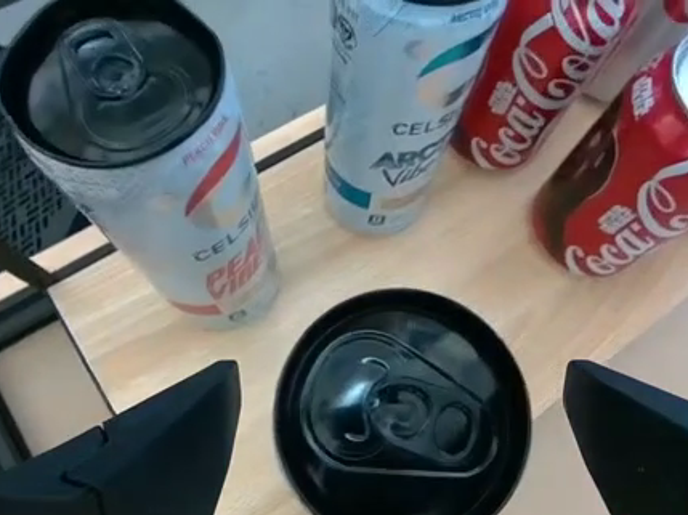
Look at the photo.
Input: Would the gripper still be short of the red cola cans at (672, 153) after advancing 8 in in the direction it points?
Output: No.
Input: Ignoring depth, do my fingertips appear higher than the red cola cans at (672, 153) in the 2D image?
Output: No.
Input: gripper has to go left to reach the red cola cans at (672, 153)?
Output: No.
